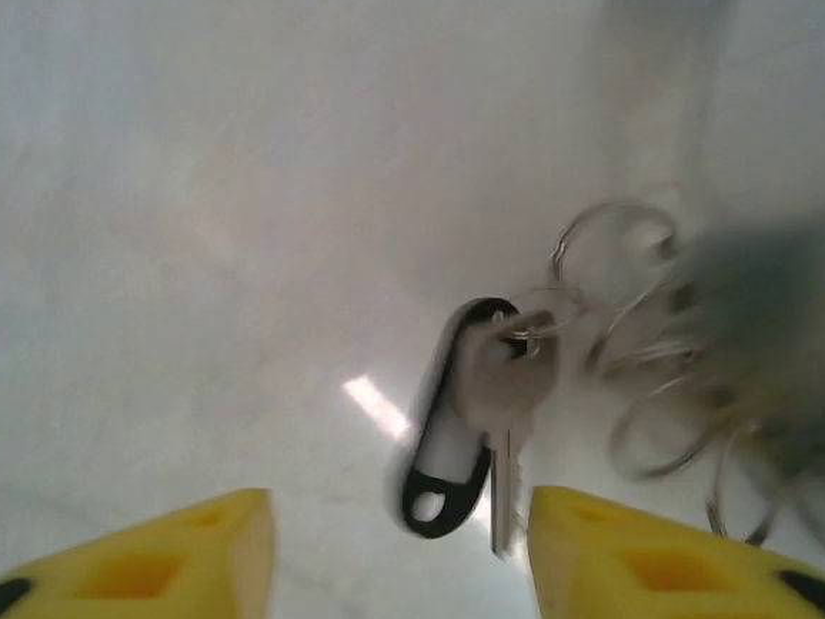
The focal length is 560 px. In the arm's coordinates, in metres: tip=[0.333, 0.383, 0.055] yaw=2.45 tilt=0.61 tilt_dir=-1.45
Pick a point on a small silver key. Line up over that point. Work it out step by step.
Small silver key: pixel (508, 391)
Spot straight below the gripper: (479, 448)
Error right in the picture ≈ 0.007 m
Error up in the picture ≈ 0.014 m
Picture right, in the arm's axes = (cos(yaw), sin(yaw)) = (cos(2.45), sin(2.45)) = (-0.770, 0.638)
Picture up, in the arm's axes = (-sin(yaw), cos(yaw)) = (-0.638, -0.770)
Move = error right × picture right + error up × picture up = 0.007 × (-0.770, 0.638) + 0.014 × (-0.638, -0.770) = (-0.014, -0.006) m
New position = tip + move = (0.333, 0.383) + (-0.014, -0.006) = (0.319, 0.377) m
Length of the move = √((-0.014)² + (-0.006)²) = 0.015 m
Lined up before moving (within 0.02 m)? 0.015 < 0.02, so yes
